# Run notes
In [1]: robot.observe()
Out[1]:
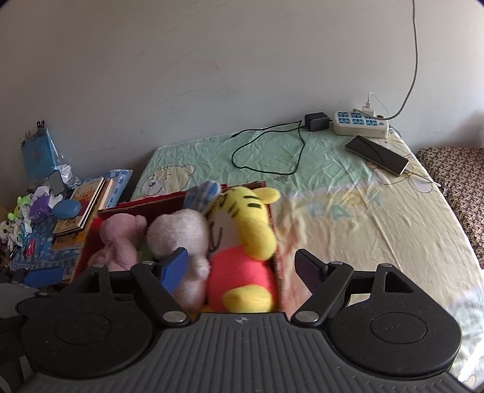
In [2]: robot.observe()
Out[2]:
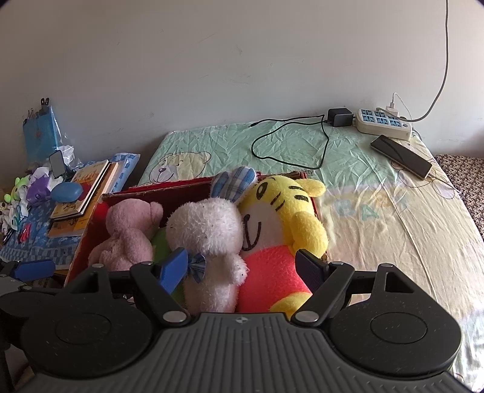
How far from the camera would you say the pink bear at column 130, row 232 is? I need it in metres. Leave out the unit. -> 0.207
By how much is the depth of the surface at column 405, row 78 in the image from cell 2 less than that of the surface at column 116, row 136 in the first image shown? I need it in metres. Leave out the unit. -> 0.190
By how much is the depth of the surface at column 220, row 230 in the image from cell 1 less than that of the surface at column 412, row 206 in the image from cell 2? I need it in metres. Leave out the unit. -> 0.095
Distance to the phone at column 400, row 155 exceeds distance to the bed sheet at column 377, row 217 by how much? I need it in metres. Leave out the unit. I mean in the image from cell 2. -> 0.087
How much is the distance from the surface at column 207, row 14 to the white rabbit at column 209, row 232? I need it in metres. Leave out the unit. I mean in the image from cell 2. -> 0.536
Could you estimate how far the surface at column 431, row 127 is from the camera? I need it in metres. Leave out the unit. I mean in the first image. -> 0.627
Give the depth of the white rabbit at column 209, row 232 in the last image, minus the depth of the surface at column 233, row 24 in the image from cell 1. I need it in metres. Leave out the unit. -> -0.270
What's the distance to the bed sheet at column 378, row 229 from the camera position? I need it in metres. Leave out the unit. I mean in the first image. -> 0.356
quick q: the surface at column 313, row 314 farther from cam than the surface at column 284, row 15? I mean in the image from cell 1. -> no
